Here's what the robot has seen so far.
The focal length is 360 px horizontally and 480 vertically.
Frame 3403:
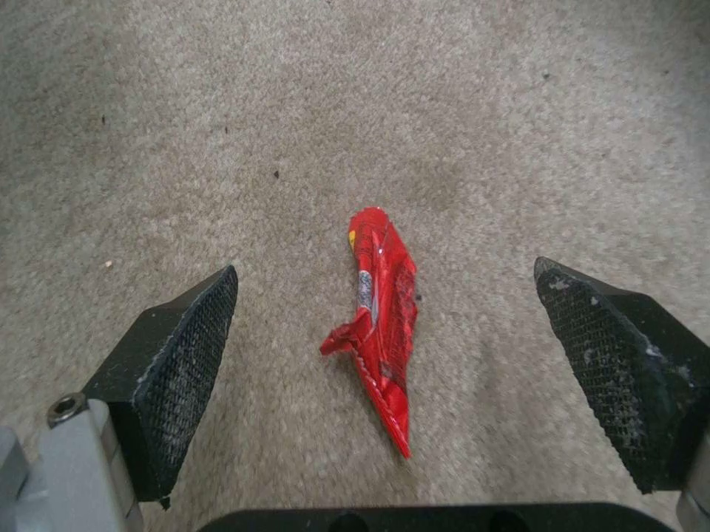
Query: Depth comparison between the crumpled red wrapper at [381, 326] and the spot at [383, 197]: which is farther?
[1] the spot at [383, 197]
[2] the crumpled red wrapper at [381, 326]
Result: 1
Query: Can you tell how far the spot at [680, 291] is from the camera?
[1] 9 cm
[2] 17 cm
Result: 2
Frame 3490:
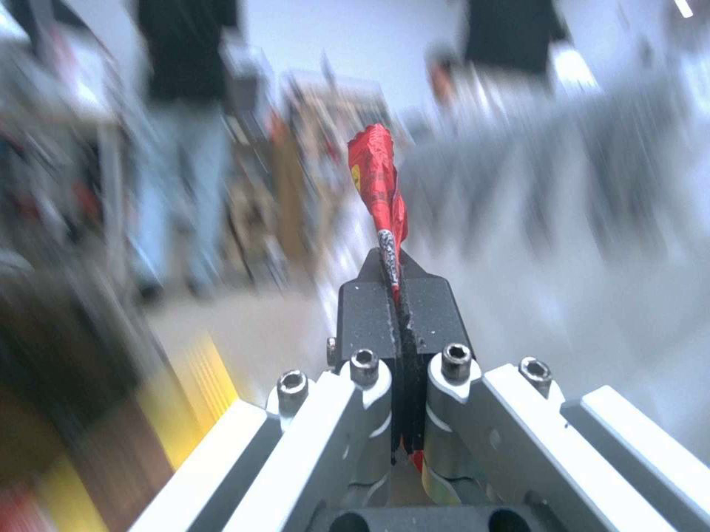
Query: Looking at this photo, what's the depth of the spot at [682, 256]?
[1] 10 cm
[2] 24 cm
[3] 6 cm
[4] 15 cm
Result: 2
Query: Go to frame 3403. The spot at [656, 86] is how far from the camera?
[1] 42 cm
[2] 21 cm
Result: 2
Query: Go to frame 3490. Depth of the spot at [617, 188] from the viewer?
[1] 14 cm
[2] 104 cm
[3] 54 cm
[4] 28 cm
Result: 4
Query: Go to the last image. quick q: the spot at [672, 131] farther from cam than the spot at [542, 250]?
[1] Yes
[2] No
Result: 2
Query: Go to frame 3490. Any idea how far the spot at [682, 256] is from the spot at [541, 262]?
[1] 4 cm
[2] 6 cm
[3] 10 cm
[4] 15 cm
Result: 3
